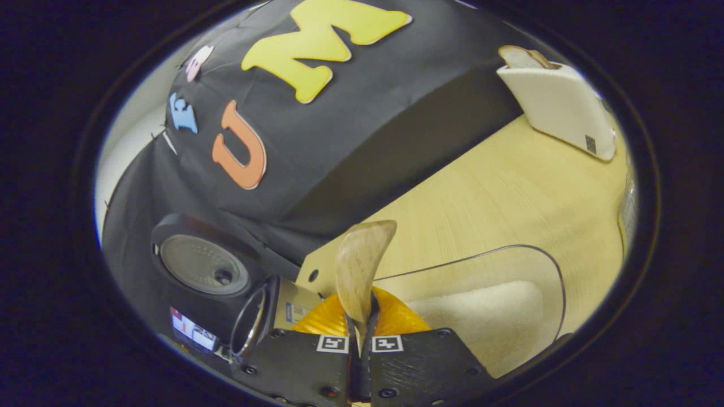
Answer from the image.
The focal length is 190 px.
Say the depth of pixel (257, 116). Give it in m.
About 0.39 m from the camera.
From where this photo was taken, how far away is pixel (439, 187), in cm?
The camera is 39 cm from pixel (439, 187).
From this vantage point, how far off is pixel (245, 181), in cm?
Roughly 61 cm.
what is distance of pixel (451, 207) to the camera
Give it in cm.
About 32 cm from the camera.
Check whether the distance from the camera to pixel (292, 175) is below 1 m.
Yes
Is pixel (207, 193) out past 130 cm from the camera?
No
